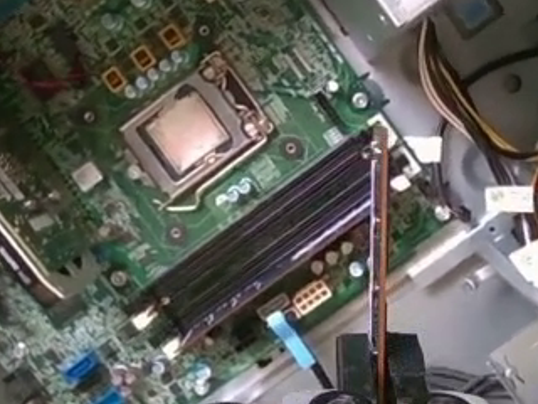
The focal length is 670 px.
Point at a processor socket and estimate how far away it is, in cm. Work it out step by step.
Position in the image: (205, 127)
Edge pixels: (143, 166), (249, 91)
Span in pixels = sqrt((249 - 143)^2 + (166 - 91)^2) = 130 px
Real span ≈ 6.7 cm
Depth = focal length * real span / span in pixels = 670 * 6.7 / 130 = 34.5 cm
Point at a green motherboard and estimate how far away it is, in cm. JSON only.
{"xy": [148, 85], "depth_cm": 34.3}
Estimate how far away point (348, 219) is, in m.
0.325
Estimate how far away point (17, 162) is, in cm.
31.6
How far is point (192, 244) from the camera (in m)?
0.350
